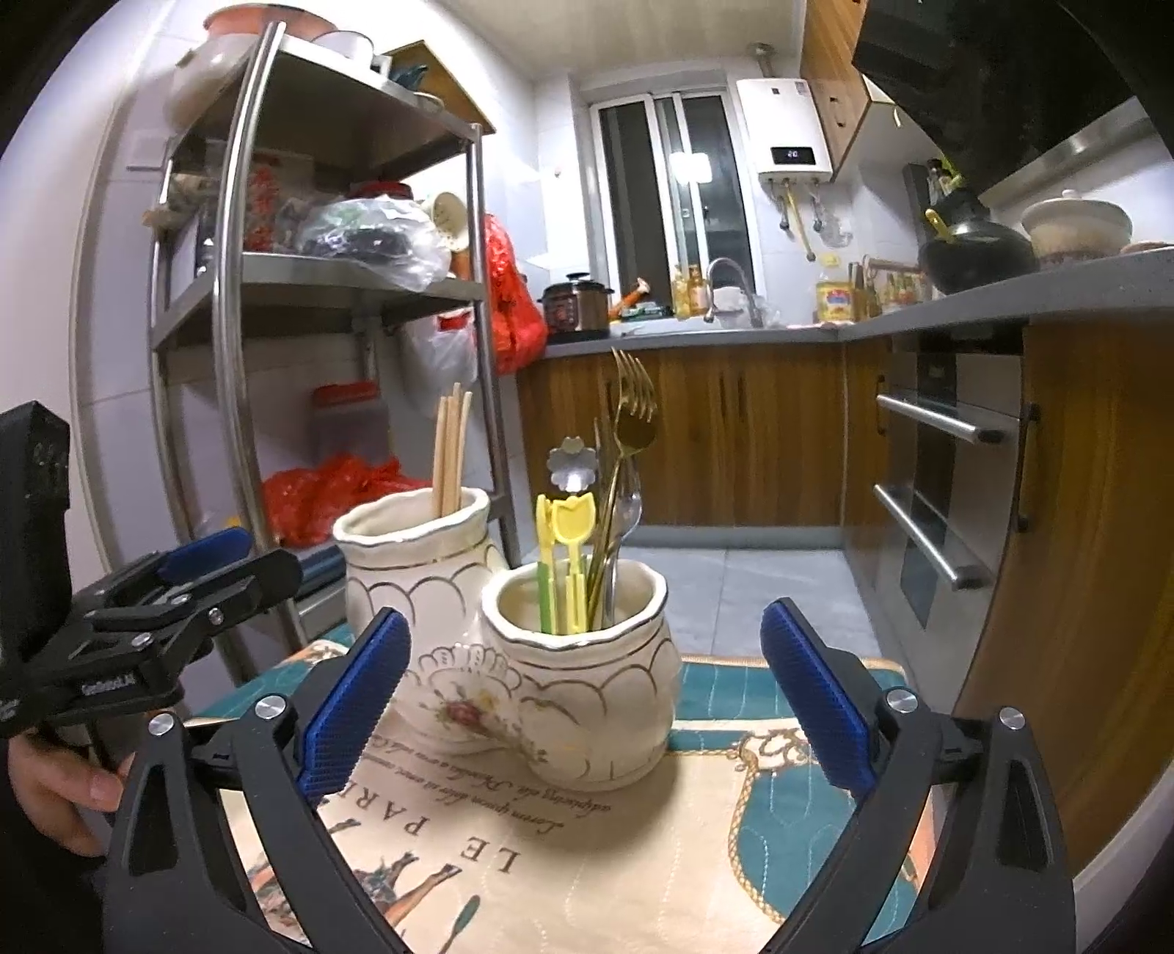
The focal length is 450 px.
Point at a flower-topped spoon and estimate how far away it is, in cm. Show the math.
Location: (573, 461)
Endpoints: (546, 467), (598, 464)
Size in pixels = √((598 - 546)² + (467 - 464)²) = 52 px
True size ≈ 2.7 cm
Distance from the camera = focal length × true size / size in pixels = 450 × 2.7 / 52 = 23.4 cm
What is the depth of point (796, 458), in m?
1.452
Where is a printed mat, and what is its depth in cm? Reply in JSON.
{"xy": [588, 844], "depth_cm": 15.3}
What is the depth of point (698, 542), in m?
1.658
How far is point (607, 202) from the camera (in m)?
2.034
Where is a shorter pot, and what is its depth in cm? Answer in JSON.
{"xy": [580, 646], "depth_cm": 15.7}
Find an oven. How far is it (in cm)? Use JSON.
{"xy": [946, 483], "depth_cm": 58.5}
